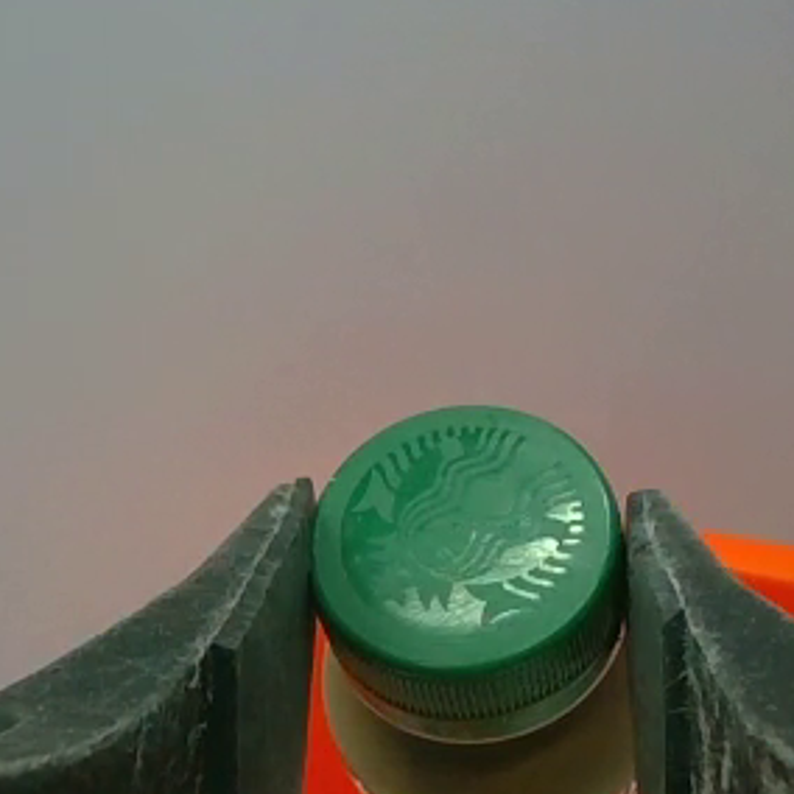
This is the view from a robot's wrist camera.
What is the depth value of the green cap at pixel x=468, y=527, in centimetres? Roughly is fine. 13 centimetres
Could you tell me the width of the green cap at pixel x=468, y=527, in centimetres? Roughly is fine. 4 centimetres
